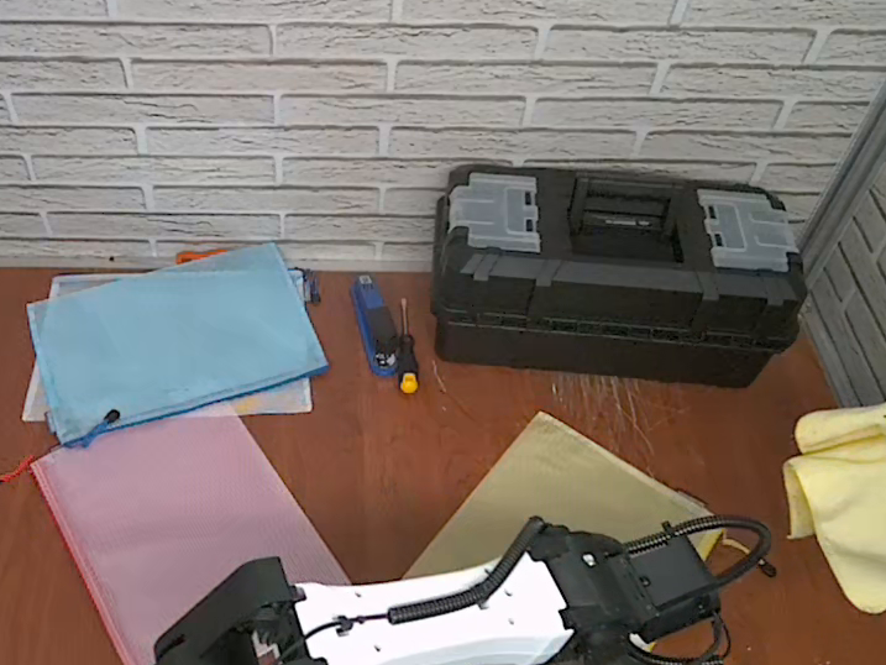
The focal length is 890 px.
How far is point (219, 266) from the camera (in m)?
1.220
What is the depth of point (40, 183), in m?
1.164
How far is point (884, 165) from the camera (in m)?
1.092
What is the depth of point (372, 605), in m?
0.534
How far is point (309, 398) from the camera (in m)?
1.088
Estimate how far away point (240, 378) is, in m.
1.105
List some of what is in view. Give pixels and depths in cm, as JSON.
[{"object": "black plastic toolbox", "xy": [635, 276], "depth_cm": 99.8}]
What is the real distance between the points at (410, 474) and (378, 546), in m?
0.099
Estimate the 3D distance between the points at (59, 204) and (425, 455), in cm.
58.8
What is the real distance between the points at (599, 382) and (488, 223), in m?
0.251
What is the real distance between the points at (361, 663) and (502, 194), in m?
0.683
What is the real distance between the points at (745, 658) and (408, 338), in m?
0.516
